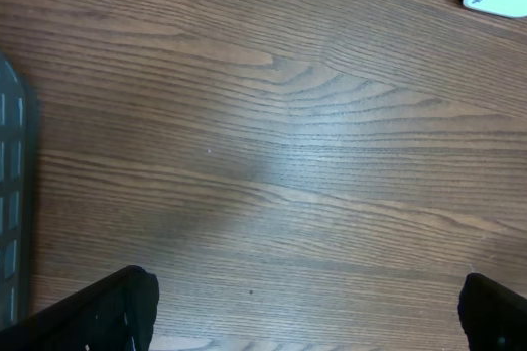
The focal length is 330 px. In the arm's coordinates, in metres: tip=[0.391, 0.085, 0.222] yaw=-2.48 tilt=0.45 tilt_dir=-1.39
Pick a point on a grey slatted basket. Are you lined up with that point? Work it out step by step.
Grey slatted basket: pixel (8, 99)
Where the gripper would land: (251, 189)
Error right in the image ≈ -0.169 m
Error up in the image ≈ 0.071 m
Image right, in the arm's axes = (cos(yaw), sin(yaw)) = (cos(-2.48), sin(-2.48)) = (-0.789, -0.614)
Image up, in the arm's axes = (-sin(yaw), cos(yaw)) = (0.614, -0.789)
Move = error right × image right + error up × image up = -0.169 × (-0.789, -0.614) + 0.071 × (0.614, -0.789) = (0.177, 0.048) m
Target = tip + move = (0.391, 0.085) + (0.177, 0.048) = (0.568, 0.133) m
Length of the move = √(0.177² + 0.048²) = 0.183 m
Lined up (within 0.02 m)? 0.183 ≥ 0.02, so no
